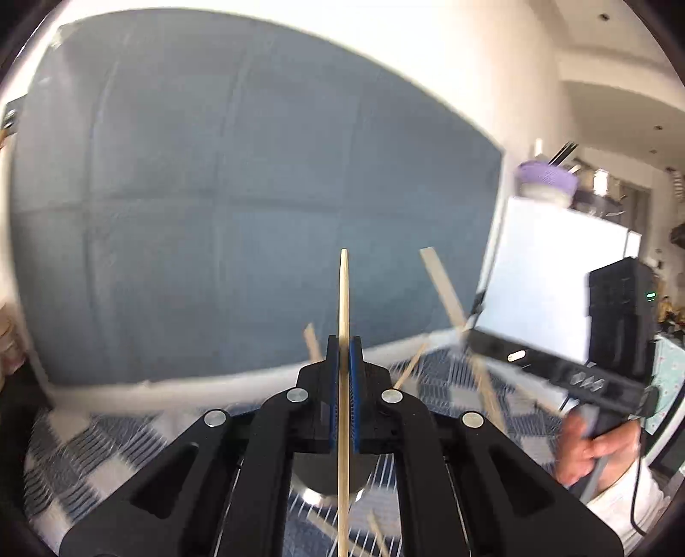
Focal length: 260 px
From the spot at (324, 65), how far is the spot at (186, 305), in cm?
43.8

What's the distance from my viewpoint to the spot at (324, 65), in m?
0.327

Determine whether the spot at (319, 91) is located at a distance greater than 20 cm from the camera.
yes

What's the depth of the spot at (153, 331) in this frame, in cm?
32.7

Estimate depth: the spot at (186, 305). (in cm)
34.7

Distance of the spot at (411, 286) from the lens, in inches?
23.9

